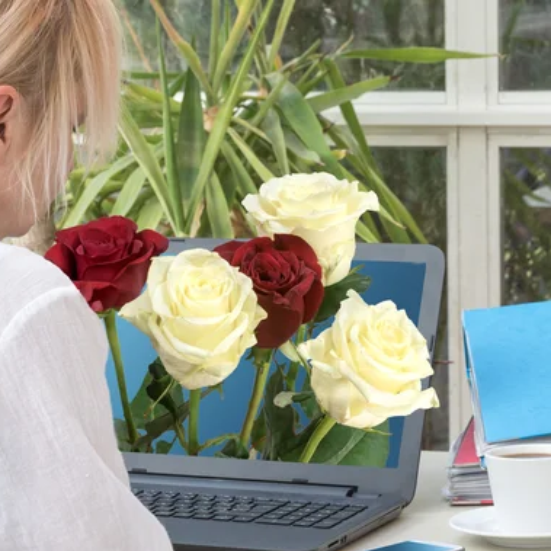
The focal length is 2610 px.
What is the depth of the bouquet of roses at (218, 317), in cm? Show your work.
Endpoints: (47, 251), (438, 405)
Actual size ~ 36.7 cm
Size in the image = sqrt((438 - 47)**2 + (405 - 251)**2) = 420 px
Depth = focal length * actual size / size in the image = 2610 * 36.7 / 420 = 228.1 cm
